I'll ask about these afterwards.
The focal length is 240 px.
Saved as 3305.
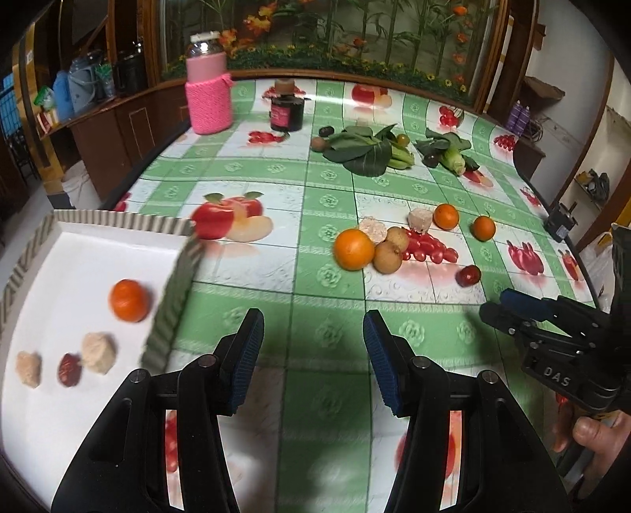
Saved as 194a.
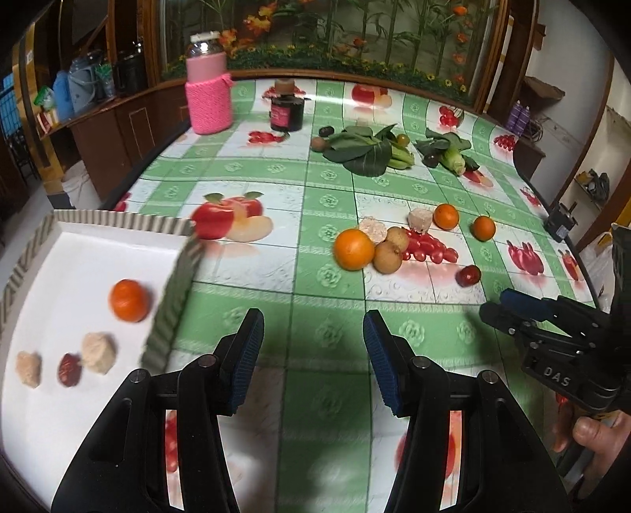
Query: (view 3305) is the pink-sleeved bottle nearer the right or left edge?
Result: left
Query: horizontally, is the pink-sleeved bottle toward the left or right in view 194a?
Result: left
